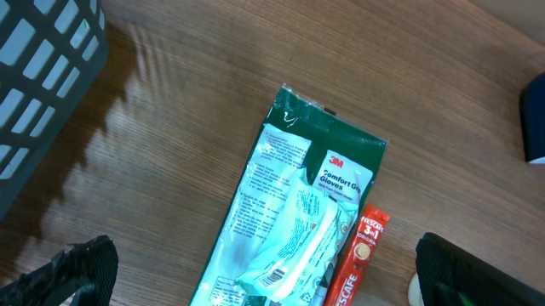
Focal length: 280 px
offset from gripper axis to the printed barcode seen at (x=267, y=280) = left by 0 cm and down by 13 cm
offset from gripper axis to the red Nescafe stick seen at (x=345, y=285) = right by 8 cm and down by 18 cm
fingertips to the printed barcode seen at (x=267, y=280) along approach axis = 10 cm
the red Nescafe stick seen at (x=345, y=285) axial distance ahead of gripper = 13 cm
